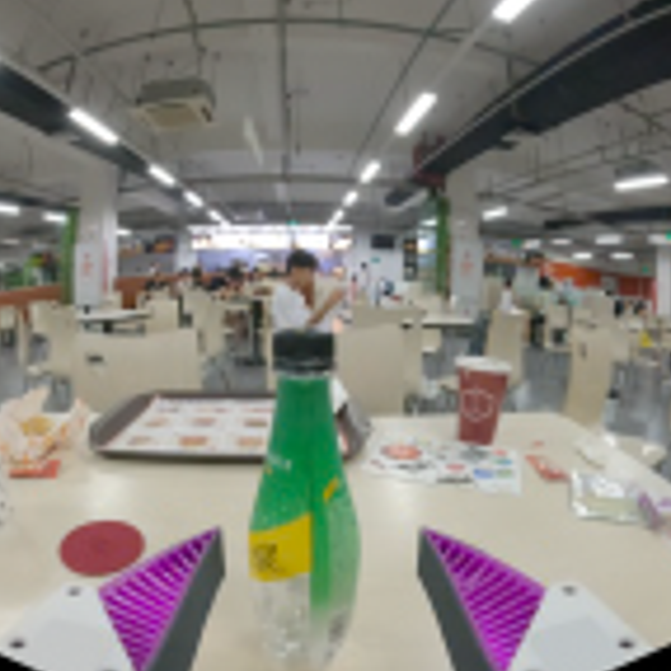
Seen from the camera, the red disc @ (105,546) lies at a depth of 29.7 centimeters.
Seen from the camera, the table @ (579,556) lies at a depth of 30.1 centimeters.
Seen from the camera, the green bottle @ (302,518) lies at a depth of 16.9 centimeters.
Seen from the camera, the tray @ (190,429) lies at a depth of 60.9 centimeters.
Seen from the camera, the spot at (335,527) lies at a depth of 17.2 centimeters.
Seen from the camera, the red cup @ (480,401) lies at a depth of 58.0 centimeters.
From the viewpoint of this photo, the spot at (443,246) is 664.7 centimeters away.
